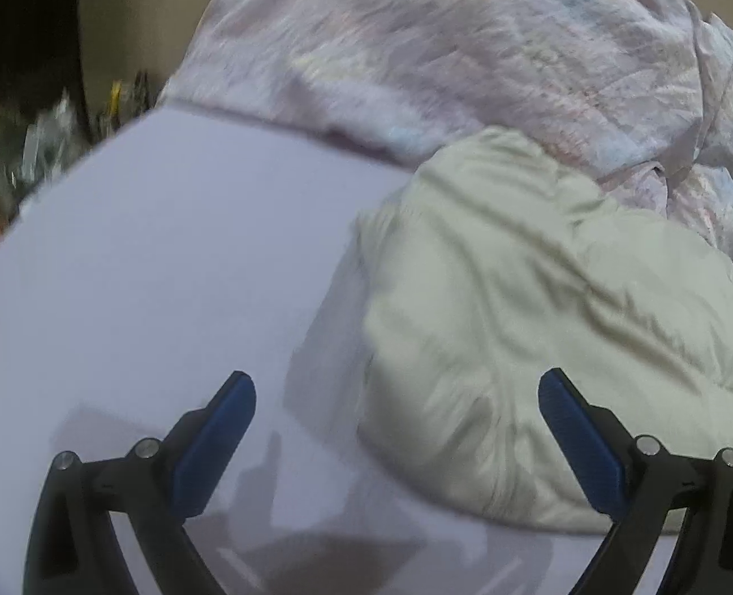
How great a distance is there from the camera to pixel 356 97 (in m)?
0.266

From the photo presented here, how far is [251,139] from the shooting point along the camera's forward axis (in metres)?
0.280

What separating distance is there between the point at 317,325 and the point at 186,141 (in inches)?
8.55

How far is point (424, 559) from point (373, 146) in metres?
0.312

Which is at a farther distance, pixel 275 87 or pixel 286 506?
pixel 275 87

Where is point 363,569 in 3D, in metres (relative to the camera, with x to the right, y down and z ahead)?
(-0.005, 0.130, 0.128)

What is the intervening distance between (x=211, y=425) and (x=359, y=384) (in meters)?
0.105

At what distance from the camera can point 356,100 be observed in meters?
0.267

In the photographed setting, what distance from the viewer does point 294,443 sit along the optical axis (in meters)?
0.159

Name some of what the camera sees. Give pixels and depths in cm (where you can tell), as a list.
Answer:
- cream-coloured garment [559, 317]
- pale lavender-white counter [163, 261]: 19.5 cm

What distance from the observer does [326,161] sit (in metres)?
0.281

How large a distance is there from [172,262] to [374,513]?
0.608ft

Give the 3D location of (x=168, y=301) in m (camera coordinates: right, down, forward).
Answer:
(-0.118, 0.004, 0.182)

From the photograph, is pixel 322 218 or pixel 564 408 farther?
pixel 322 218

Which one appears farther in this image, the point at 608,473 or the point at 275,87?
the point at 275,87

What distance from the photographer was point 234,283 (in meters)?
0.200

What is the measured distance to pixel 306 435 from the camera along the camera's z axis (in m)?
0.162

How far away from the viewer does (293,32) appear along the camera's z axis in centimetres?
24.9
